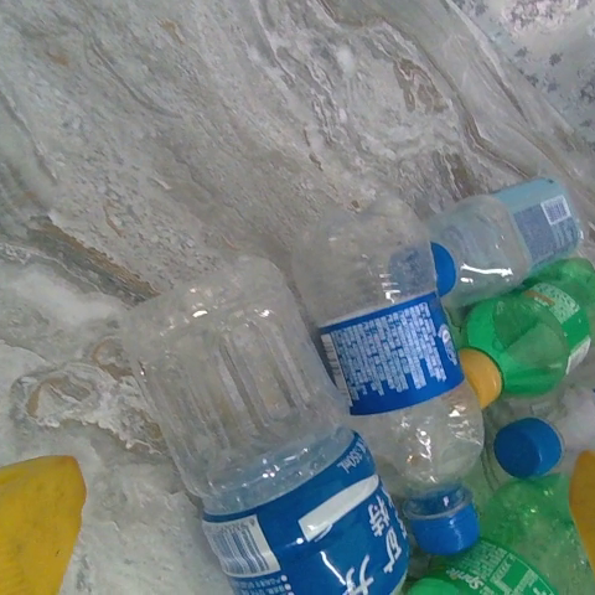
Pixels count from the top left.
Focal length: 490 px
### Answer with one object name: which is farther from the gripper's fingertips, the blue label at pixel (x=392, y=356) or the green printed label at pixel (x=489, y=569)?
green printed label

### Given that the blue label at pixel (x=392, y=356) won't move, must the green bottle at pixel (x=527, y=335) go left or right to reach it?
left

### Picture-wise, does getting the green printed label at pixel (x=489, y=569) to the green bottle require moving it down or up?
up

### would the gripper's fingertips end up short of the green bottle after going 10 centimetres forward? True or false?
True

